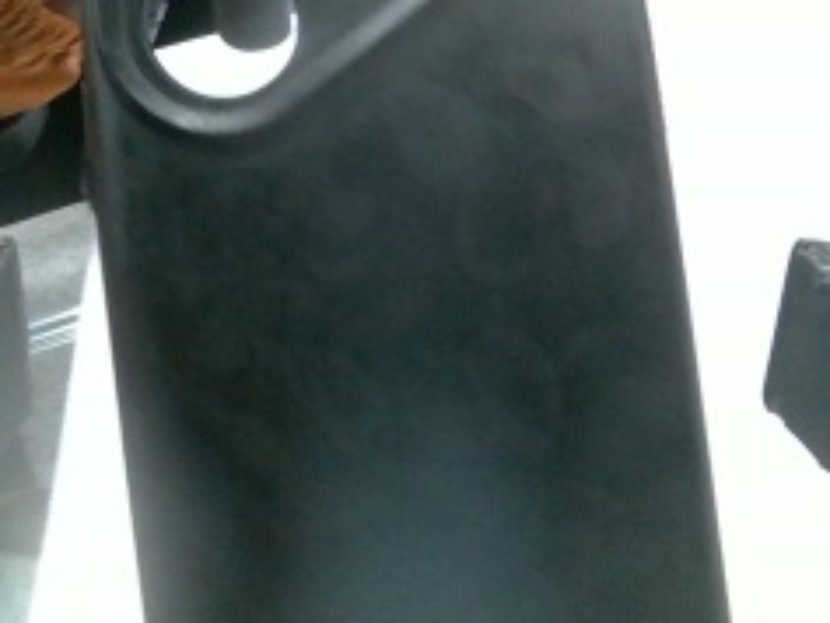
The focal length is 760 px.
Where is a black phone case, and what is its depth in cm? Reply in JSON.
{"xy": [404, 365], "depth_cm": 7.7}
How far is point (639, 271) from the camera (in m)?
0.078
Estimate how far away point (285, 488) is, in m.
0.078
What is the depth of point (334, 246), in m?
0.076
